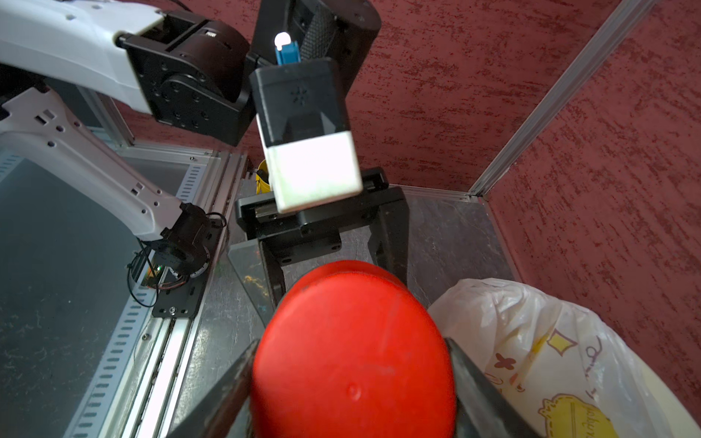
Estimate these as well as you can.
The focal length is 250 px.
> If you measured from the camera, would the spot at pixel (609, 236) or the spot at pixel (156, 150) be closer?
The spot at pixel (609, 236) is nearer the lens.
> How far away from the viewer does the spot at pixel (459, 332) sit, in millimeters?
227 mm from the camera.
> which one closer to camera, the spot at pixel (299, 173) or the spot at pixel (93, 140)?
The spot at pixel (299, 173), it seems.
